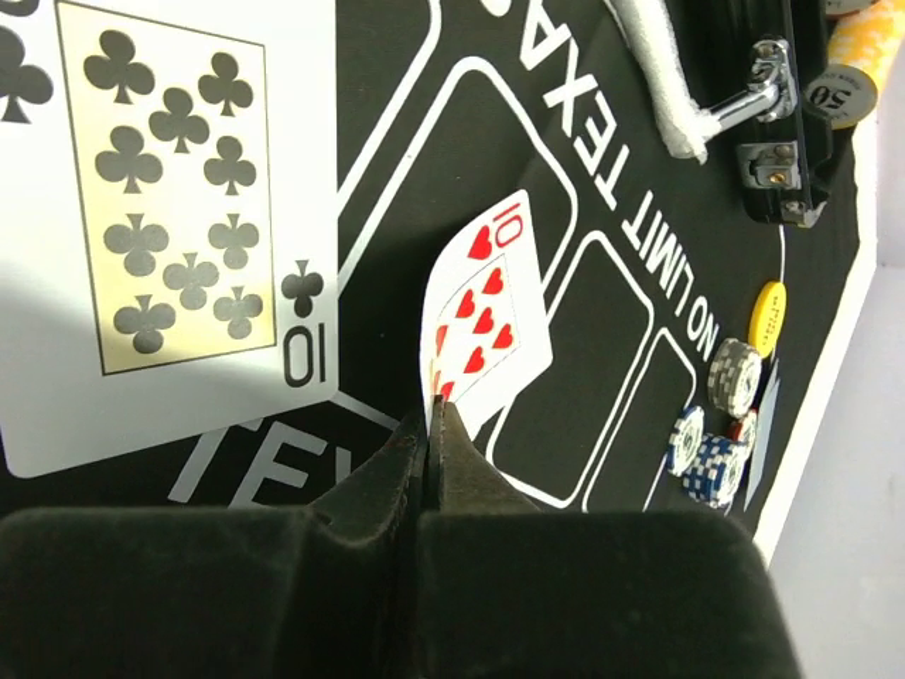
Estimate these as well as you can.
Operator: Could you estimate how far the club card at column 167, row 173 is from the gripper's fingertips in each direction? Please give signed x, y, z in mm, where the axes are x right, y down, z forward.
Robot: (-44, -49, -53)
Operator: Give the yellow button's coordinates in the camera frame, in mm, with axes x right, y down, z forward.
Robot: (198, -16, 349)
